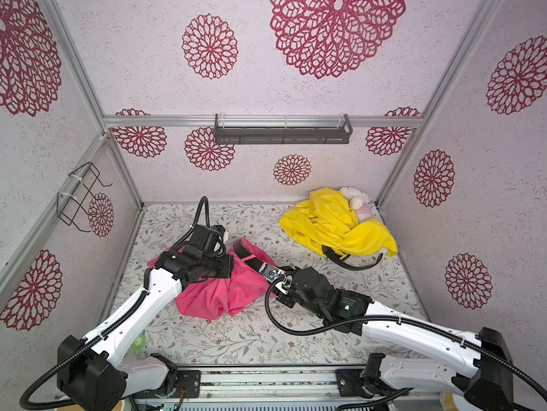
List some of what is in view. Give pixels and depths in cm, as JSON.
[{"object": "white pink plush toy", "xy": [358, 200], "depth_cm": 102.5}]
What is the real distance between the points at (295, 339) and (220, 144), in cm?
78.5
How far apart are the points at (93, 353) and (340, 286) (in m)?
0.811
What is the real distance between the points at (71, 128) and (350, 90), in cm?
92.7
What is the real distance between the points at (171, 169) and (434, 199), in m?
1.051
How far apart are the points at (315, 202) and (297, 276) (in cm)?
59.0
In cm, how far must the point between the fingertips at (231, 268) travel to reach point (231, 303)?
12.6
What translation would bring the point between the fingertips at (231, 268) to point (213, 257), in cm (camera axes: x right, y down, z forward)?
-3.8, -4.9, -12.5
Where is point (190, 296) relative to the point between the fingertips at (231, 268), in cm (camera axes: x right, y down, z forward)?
-14.1, 10.2, 5.8
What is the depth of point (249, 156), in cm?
108.2
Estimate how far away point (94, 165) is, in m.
0.855
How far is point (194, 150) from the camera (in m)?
1.061
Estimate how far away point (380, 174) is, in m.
1.167
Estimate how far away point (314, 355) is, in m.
0.808
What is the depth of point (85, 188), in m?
0.814
